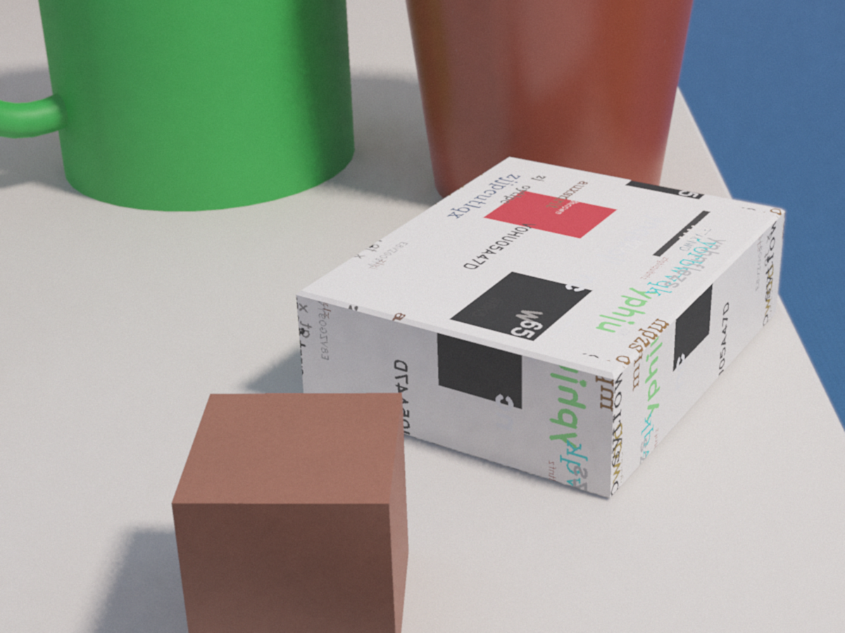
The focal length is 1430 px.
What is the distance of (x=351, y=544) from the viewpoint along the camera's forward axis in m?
0.21

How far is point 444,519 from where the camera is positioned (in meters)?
0.26

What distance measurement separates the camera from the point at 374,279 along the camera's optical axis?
29.3 centimetres

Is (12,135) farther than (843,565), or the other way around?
(12,135)

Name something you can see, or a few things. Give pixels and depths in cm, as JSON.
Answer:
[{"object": "box", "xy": [548, 316], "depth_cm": 27.6}]

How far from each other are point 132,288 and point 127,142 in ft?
0.18

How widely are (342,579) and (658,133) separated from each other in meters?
0.20

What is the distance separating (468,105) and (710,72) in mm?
2981

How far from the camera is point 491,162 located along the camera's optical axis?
1.238 feet

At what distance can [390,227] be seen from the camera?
0.38 m

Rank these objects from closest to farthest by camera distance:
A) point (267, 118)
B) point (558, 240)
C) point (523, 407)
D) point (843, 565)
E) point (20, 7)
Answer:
point (843, 565) → point (523, 407) → point (558, 240) → point (267, 118) → point (20, 7)

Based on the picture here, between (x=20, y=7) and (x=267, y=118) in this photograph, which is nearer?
(x=267, y=118)

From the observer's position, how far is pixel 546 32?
35.2 cm

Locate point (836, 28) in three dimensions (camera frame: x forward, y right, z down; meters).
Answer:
(3.524, 1.017, -0.709)

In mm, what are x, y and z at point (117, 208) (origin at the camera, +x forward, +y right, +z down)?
(402, -85, -30)

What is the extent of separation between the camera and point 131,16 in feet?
1.23

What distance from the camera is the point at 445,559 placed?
0.25 metres

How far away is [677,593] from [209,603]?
0.08 metres
